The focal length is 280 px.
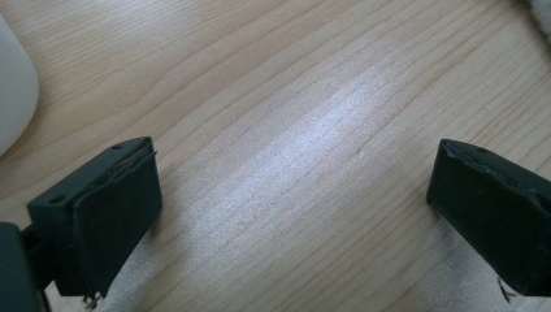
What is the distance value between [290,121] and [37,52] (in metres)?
0.11

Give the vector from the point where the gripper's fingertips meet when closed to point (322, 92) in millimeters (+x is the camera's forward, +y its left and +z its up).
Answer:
(4, -9, 28)

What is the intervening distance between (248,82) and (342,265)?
0.08m

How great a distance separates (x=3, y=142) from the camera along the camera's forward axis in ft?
0.31

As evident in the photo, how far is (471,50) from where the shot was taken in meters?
0.13

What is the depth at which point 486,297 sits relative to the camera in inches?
3.44

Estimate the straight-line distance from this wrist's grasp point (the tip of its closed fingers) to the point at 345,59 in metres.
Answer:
0.05

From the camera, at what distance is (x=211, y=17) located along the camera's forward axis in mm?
130

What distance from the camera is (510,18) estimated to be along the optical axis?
13.2 centimetres

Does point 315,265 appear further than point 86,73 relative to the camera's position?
No

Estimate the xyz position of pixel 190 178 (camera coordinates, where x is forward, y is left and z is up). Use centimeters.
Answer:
(10.0, 3.0, -0.8)

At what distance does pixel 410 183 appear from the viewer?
0.10m

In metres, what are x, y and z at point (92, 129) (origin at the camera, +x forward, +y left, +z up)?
(0.106, 0.069, 0.010)

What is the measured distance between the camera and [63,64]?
11.7cm

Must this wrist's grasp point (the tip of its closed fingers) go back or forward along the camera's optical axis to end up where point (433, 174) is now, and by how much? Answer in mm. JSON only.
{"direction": "back", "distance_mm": 27}

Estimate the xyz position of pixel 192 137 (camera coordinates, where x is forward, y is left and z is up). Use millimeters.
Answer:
(106, 31, 7)

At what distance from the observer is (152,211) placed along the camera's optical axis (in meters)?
0.08

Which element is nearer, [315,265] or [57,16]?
[315,265]

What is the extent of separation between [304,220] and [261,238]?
16 millimetres

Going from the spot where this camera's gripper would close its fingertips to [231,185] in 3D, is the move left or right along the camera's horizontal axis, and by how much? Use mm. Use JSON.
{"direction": "left", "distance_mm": 25}

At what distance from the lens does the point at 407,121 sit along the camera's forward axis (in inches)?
4.37

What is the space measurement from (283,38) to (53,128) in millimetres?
99

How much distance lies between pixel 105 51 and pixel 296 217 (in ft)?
0.35

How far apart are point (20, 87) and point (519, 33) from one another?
0.21 meters

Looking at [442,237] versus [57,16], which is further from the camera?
[57,16]

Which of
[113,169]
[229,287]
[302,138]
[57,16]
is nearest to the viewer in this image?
[113,169]

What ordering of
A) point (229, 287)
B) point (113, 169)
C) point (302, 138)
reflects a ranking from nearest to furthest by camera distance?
point (113, 169)
point (229, 287)
point (302, 138)
